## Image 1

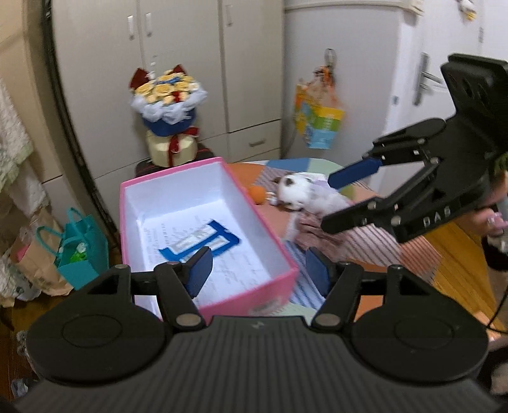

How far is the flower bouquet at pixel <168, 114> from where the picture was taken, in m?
The distance from the camera to the flower bouquet at pixel <168, 114> is 0.68 m.
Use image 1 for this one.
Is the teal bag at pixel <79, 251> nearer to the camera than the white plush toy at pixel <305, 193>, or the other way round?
Between the white plush toy at pixel <305, 193> and the teal bag at pixel <79, 251>, the lens is nearest to the white plush toy.
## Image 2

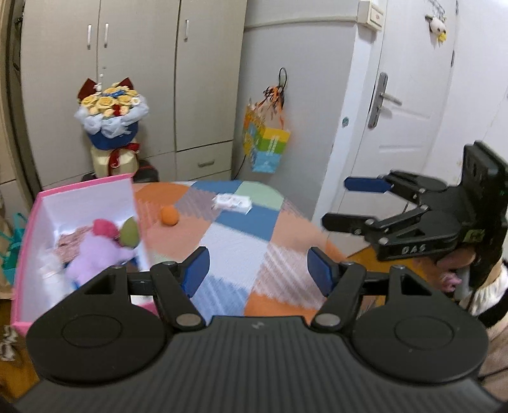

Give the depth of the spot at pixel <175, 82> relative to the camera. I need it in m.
From the viewpoint of this photo, the spot at pixel <175, 82> is 0.93 m away.
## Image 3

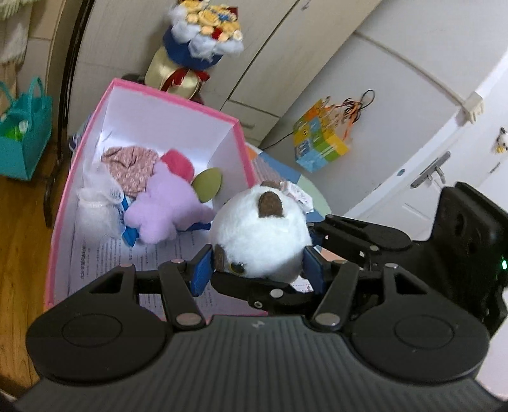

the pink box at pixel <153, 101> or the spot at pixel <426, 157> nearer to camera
In the depth comparison of the pink box at pixel <153, 101> and the spot at pixel <426, 157>, the closer one is the pink box at pixel <153, 101>.
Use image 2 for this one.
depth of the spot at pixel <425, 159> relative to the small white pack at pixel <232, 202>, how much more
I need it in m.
From the camera, the spot at pixel <425, 159> is more distant than the small white pack at pixel <232, 202> by 0.66 m.
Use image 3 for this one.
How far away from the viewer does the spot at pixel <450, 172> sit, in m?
The z-distance from the camera to the spot at pixel <450, 172> is 0.82 m.
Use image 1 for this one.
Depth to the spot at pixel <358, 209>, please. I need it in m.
Looking through the camera, the spot at pixel <358, 209> is about 0.16 m away.
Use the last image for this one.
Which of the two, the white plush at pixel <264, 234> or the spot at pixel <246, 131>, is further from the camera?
In terms of distance to the camera, between the white plush at pixel <264, 234> and the spot at pixel <246, 131> the larger belongs to the spot at pixel <246, 131>.
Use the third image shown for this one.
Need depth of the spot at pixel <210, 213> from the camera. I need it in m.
The estimated depth of the spot at pixel <210, 213> from the camera is 0.31 m.
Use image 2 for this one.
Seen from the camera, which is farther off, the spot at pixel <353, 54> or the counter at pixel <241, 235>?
Comparing the counter at pixel <241, 235> and the spot at pixel <353, 54>, the more distant object is the spot at pixel <353, 54>.
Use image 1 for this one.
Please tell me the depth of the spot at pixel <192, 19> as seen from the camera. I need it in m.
Relative to the camera, the spot at pixel <192, 19> sits at a depth of 0.75 m.
